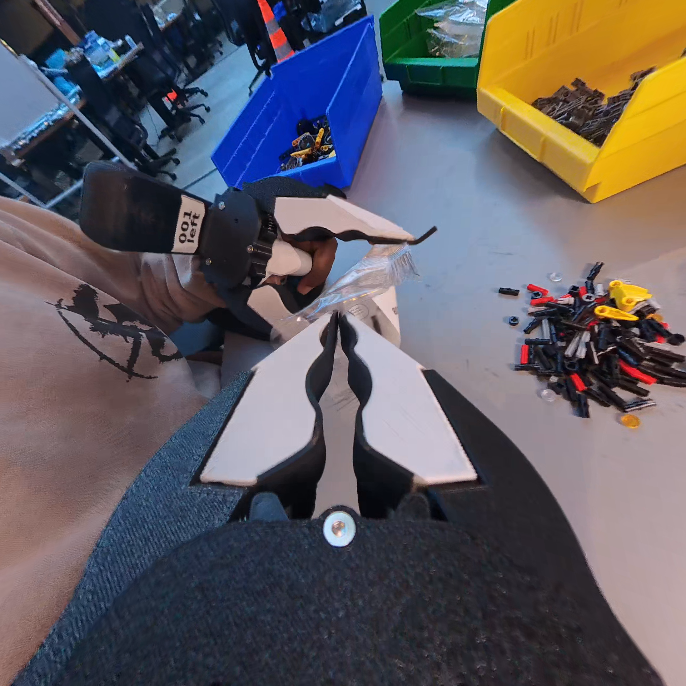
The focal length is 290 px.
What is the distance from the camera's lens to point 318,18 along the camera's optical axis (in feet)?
6.316

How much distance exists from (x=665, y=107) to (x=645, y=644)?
0.320 m

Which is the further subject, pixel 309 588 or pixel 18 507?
pixel 18 507

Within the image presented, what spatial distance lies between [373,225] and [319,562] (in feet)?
0.563

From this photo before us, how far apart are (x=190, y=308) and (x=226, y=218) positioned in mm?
192

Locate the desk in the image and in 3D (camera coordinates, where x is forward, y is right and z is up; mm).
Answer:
(464, 222), at (315, 133, 132)

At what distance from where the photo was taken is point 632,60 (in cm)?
32.3

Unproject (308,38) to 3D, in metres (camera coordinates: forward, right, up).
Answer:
(1.986, -0.235, 2.102)

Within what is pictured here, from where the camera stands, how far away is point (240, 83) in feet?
12.758

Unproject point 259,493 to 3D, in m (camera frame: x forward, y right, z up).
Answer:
(0.062, -0.018, -0.032)

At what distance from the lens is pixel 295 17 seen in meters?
1.951

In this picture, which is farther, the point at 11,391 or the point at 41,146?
the point at 41,146

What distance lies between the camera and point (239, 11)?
2.108m

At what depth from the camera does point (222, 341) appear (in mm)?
496

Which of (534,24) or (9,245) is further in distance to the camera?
(534,24)

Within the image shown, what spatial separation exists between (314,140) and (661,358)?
0.556m

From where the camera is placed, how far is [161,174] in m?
3.261

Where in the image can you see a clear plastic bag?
(365, 276)

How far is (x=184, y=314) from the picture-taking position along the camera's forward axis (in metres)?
0.379
